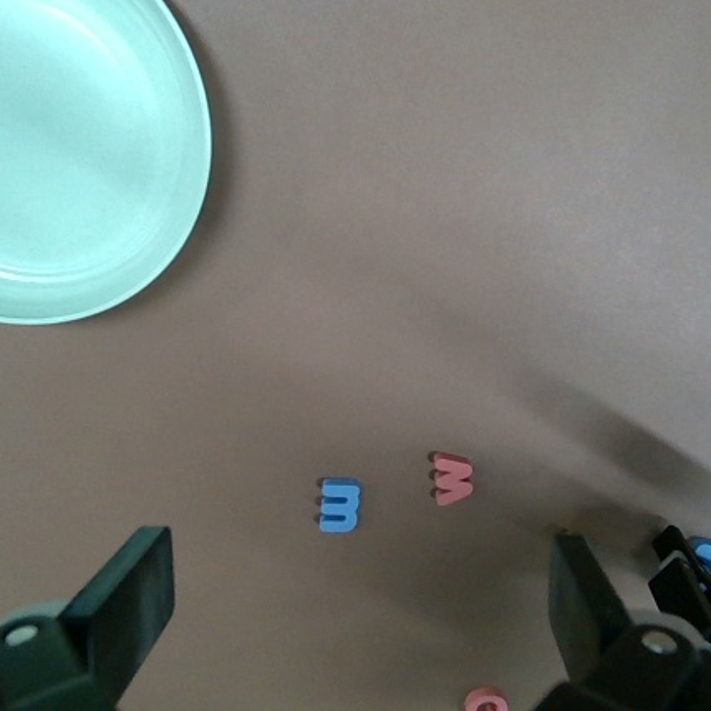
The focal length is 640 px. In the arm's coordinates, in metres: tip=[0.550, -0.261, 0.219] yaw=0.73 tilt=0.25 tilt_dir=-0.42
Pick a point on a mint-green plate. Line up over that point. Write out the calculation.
Mint-green plate: pixel (38, 115)
Spot straight below the gripper: (343, 307)
Offset right in the image ≈ -0.150 m
Offset up in the image ≈ 0.111 m
Image right, in the arm's axes = (cos(yaw), sin(yaw)) = (cos(0.73), sin(0.73)) = (0.745, 0.667)
Image up, in the arm's axes = (-sin(yaw), cos(yaw)) = (-0.667, 0.745)
Move = offset right × image right + offset up × image up = -0.150 × (0.745, 0.667) + 0.111 × (-0.667, 0.745) = (-0.186, -0.017) m
Target = tip + move = (0.550, -0.261) + (-0.186, -0.017) = (0.364, -0.278) m
Length of the move = √((-0.186)² + (-0.017)²) = 0.187 m
Lined up to begin with (within 0.02 m)? 0.187 ≥ 0.02, so no
